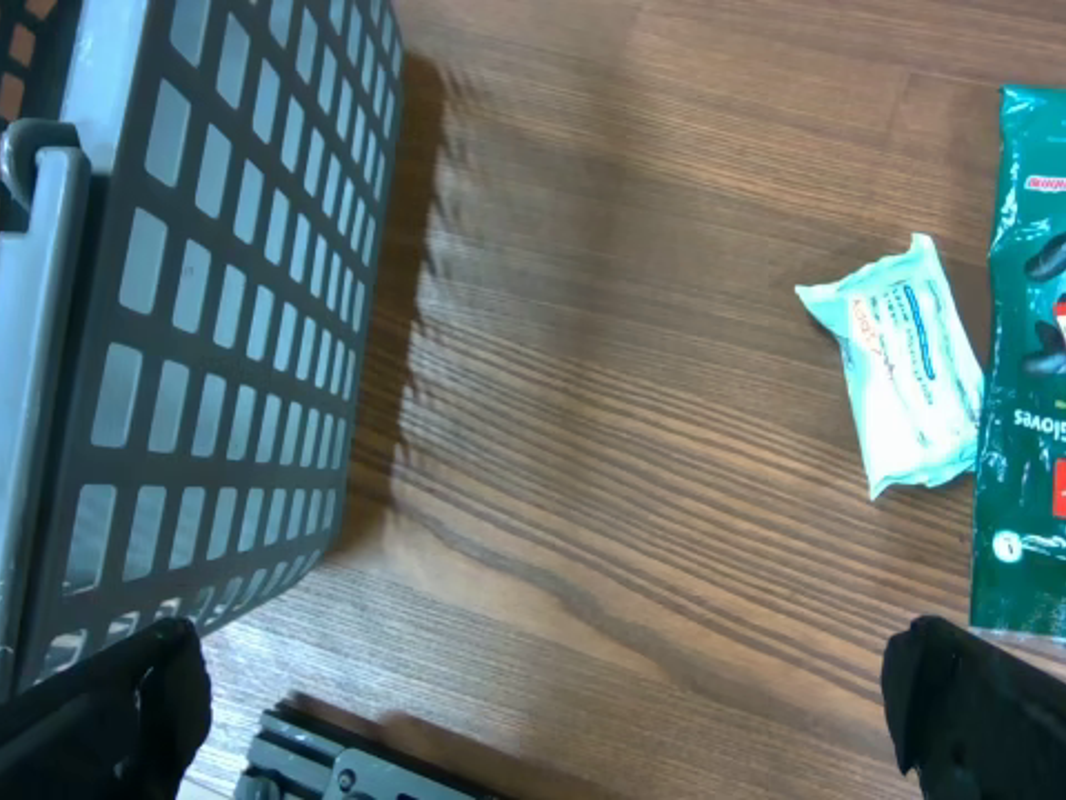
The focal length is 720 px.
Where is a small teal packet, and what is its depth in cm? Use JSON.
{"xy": [889, 314], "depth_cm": 36.2}
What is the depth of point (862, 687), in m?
0.37
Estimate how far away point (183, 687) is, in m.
0.09
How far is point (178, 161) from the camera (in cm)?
19.5
